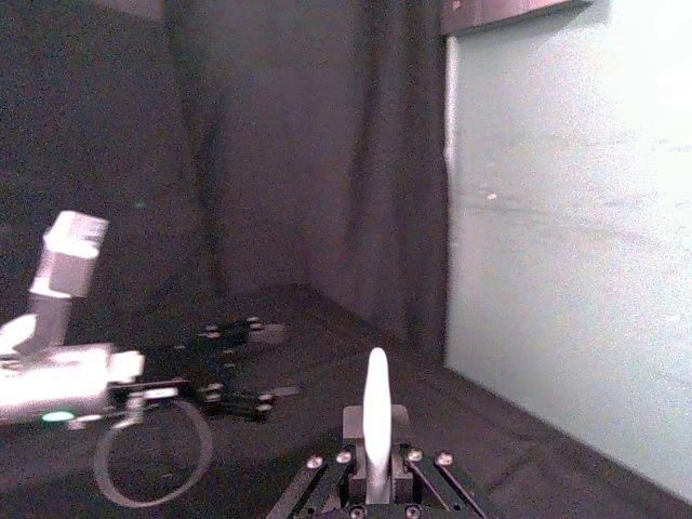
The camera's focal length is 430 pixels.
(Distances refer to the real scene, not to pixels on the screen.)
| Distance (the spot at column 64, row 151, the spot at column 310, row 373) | 20.2 inches |
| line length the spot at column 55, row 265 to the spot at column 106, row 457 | 10.7 inches |
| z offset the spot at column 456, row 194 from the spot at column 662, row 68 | 12.8 inches |
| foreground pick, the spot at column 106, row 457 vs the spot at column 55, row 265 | The spot at column 55, row 265 |
